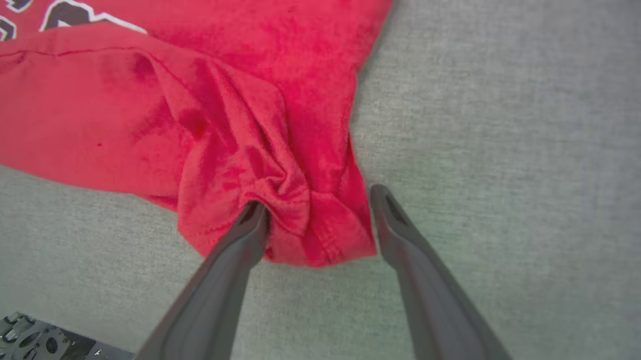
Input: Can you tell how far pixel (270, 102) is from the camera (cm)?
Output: Looks like 10.0 cm.
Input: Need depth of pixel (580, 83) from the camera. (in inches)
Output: 3.8 in from the camera.
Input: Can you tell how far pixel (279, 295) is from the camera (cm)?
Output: About 11.4 cm.
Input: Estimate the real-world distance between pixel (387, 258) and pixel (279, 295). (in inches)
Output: Just about 2.3 in.
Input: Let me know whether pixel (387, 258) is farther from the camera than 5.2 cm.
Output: yes
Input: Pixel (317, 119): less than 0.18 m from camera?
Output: yes
